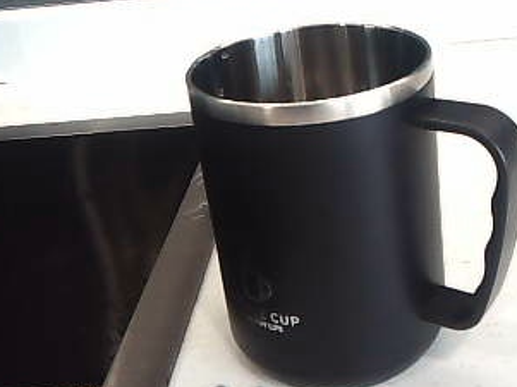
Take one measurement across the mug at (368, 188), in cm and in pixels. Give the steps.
True size ≈ 12.7 cm
Edges: (339, 25), (402, 369)
Size in the image = √((402 − 339)² + (369 − 25)²) = 350 px
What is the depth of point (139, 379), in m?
0.286
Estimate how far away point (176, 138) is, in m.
0.496
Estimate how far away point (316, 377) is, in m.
0.270
